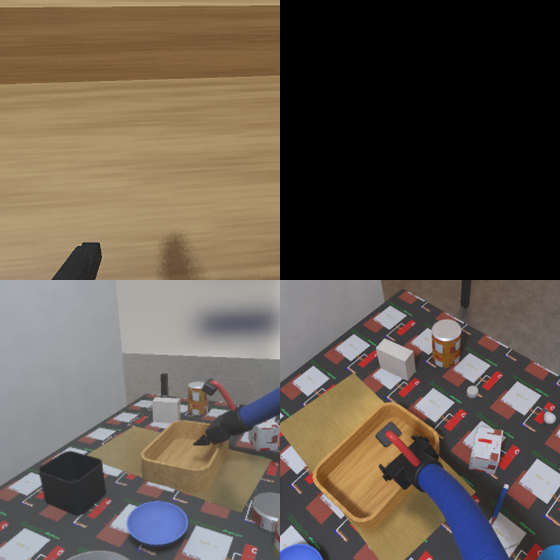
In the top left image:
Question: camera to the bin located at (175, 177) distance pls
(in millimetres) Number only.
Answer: 205

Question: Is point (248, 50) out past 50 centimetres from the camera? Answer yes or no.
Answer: no

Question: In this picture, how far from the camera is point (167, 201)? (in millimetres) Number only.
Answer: 200

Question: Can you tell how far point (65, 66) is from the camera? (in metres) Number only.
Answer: 0.219

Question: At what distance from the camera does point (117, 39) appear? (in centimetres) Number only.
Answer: 19.9

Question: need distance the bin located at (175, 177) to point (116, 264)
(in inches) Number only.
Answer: 1.9

